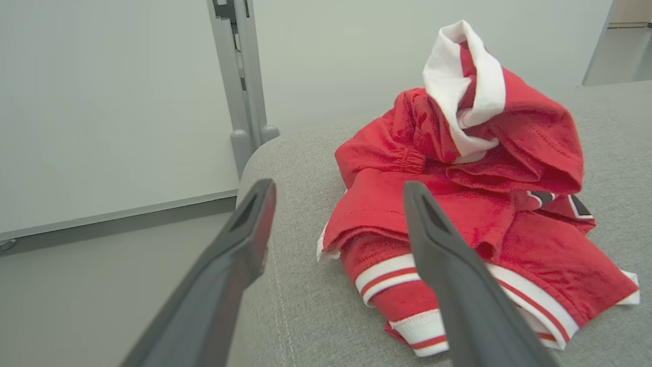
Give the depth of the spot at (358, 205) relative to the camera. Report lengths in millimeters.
214 millimeters
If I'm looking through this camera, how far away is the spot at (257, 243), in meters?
0.089 meters
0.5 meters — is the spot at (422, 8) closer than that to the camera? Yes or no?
no
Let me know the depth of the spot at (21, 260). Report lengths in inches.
28.7 inches
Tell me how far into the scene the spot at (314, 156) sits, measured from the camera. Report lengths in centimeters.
39.4 centimeters
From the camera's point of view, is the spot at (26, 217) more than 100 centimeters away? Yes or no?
no
